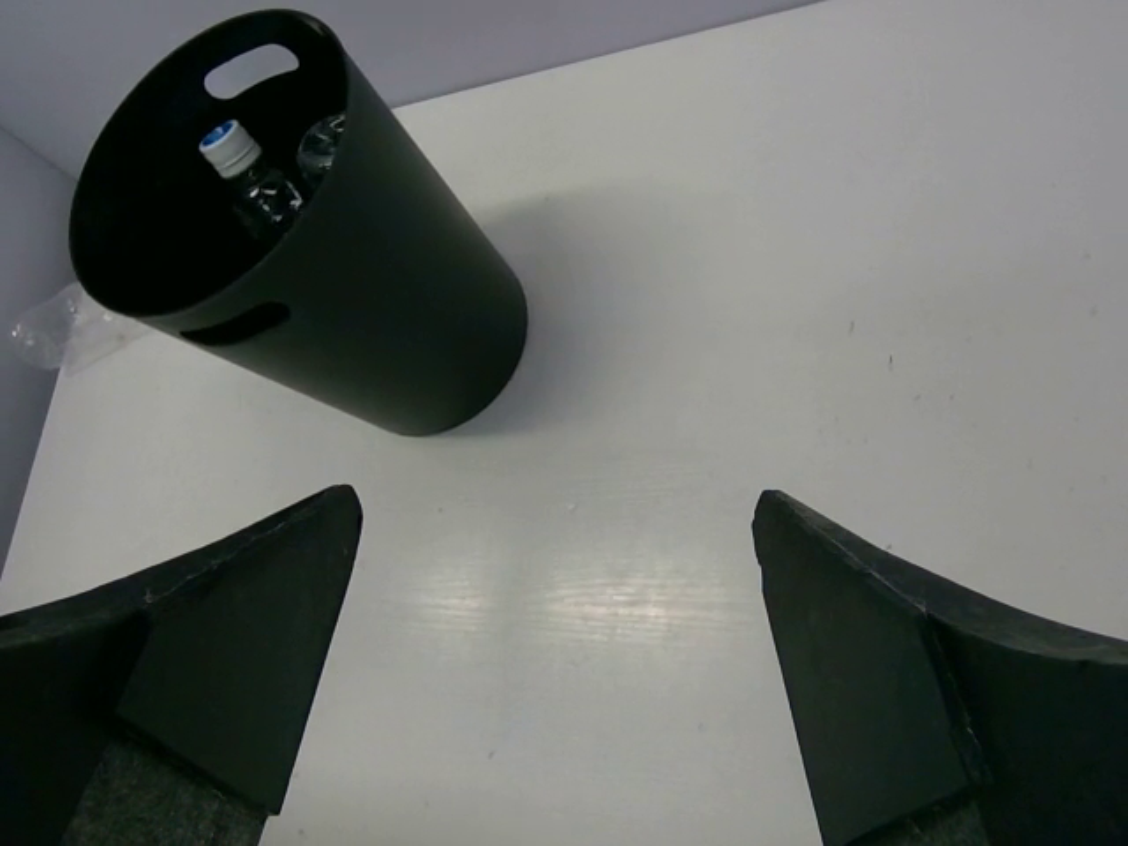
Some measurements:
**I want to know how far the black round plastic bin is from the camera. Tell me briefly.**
Close to 0.403 m.

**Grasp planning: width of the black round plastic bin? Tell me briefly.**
0.171 m wide.

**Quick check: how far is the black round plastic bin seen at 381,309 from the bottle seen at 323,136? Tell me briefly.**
Looks like 0.140 m.

